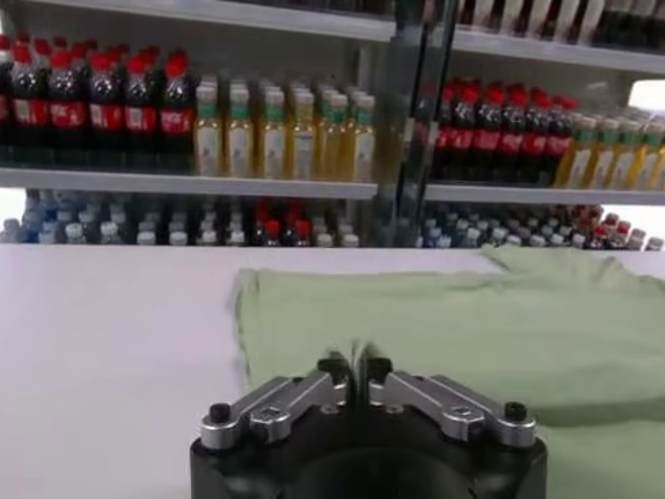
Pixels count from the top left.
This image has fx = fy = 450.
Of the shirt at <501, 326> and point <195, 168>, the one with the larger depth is point <195, 168>.
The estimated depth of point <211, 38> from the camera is 46.5 in.
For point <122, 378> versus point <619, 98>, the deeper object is point <619, 98>.
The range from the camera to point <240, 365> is 14.0 in.
